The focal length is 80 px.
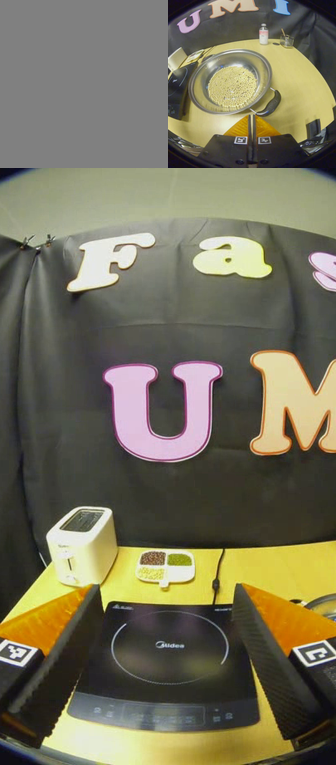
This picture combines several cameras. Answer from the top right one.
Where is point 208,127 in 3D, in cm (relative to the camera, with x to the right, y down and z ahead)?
(-14.1, 15.9, 17.7)

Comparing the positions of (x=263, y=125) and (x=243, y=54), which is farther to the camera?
(x=243, y=54)

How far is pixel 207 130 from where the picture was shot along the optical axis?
16.9 cm

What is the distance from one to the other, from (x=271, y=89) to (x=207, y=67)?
0.904 feet

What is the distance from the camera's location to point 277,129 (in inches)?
6.70

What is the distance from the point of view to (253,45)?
481 mm

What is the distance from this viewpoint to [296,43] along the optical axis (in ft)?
1.98

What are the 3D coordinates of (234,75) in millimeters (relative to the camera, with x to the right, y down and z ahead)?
(-71, -36, 289)

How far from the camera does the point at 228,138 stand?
0.06m

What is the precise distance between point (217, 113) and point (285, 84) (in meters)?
0.25

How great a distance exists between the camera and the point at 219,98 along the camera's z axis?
9.14 inches

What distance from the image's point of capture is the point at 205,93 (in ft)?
0.77

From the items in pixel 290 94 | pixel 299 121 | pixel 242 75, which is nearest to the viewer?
pixel 299 121

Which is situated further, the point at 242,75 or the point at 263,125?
the point at 242,75

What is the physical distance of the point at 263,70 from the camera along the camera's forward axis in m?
0.24

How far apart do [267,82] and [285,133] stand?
0.18m

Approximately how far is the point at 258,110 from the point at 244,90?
85 millimetres

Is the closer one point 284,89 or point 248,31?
point 284,89

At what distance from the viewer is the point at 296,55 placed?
0.39 m

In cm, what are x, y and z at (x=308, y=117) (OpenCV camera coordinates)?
(19.1, 12.5, 17.8)

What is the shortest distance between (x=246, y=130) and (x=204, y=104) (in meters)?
0.16

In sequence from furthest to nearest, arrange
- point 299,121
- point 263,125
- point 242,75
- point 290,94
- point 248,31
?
1. point 248,31
2. point 242,75
3. point 290,94
4. point 299,121
5. point 263,125
